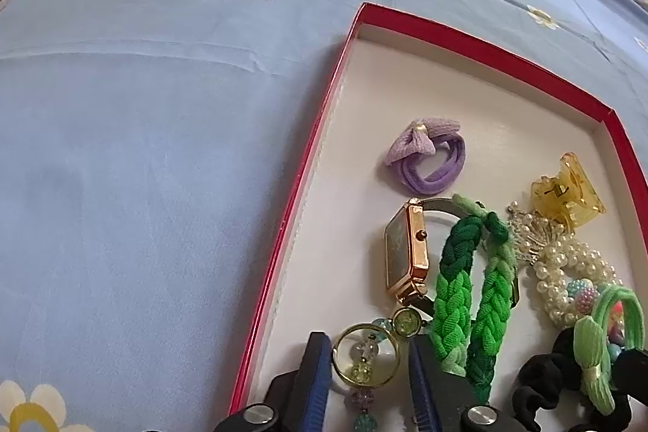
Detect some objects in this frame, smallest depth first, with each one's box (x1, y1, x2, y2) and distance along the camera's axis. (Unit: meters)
green braided bracelet: [430, 195, 516, 403]; 0.123 m
green braided bracelet: [573, 286, 644, 415]; 0.134 m
rose gold watch: [384, 197, 468, 317]; 0.138 m
purple bow hair tie: [384, 118, 465, 197]; 0.167 m
white pearl bracelet: [508, 203, 622, 329]; 0.175 m
yellow hair claw clip: [531, 152, 606, 231]; 0.179 m

